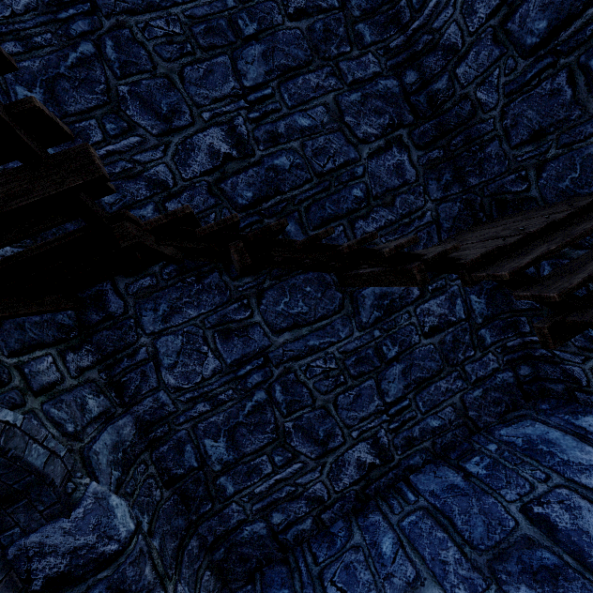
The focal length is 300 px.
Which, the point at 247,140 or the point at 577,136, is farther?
the point at 247,140

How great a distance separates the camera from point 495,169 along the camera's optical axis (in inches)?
167

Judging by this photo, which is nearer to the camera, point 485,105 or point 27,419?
point 27,419

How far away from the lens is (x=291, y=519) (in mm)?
4497

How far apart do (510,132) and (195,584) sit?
272 inches

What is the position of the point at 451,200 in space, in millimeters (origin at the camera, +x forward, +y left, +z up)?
(4785, -2473, 1530)

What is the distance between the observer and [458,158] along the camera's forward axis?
15.1ft

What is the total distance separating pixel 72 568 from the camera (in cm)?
248

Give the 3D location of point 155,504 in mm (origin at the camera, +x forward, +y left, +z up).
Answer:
(3695, 1737, -2558)

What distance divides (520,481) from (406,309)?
2.68 meters

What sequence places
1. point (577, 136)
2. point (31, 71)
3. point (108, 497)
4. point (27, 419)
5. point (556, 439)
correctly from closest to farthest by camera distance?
point (27, 419) < point (108, 497) < point (577, 136) < point (31, 71) < point (556, 439)

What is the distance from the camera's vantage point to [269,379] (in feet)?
14.3

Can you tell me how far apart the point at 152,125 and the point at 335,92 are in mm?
2621

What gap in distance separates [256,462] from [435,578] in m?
2.48

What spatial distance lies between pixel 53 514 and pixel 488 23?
21.7 feet

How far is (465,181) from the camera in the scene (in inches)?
184

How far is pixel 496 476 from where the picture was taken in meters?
4.21

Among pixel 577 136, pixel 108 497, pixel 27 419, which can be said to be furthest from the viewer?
pixel 577 136

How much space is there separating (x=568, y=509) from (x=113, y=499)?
16.0 feet

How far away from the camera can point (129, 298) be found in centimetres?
398

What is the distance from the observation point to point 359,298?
4581 millimetres

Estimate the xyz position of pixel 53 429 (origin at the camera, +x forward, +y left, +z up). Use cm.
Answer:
(274, 223, -122)

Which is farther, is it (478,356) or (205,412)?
(478,356)
